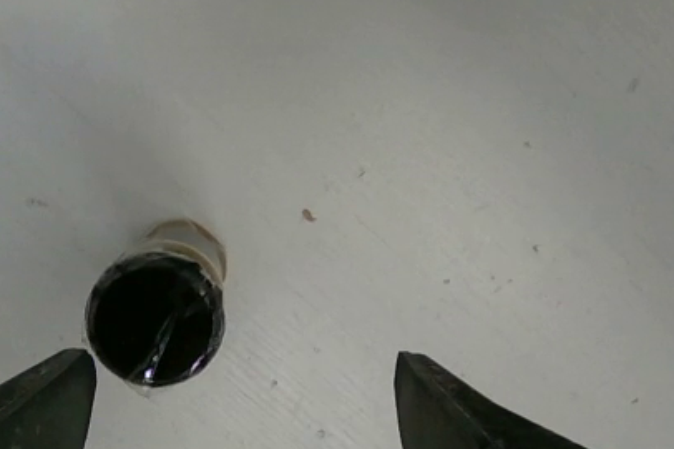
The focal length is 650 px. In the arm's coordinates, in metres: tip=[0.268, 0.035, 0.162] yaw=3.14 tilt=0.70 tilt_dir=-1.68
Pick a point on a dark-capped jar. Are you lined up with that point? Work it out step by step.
Dark-capped jar: at (156, 320)
Spot straight below the gripper: (234, 317)
Gap right in the picture ≈ -0.023 m
Gap up in the picture ≈ 0.000 m
Picture right, in the arm's axes = (cos(yaw), sin(yaw)) = (cos(3.14), sin(3.14)) = (-1.000, 0.002)
Picture up, in the arm's axes = (-sin(yaw), cos(yaw)) = (-0.002, -1.000)
Move = gap right · picture right + gap up · picture up = -0.023 · (-1.000, 0.002) + 0.000 · (-0.002, -1.000) = (0.023, 0.000) m
New position = tip + move = (0.268, 0.035) + (0.023, 0.000) = (0.291, 0.035) m
Length of the move = √(0.023² + 0.000²) = 0.023 m
Lined up (within 0.02 m)? 0.023 ≥ 0.02, so no
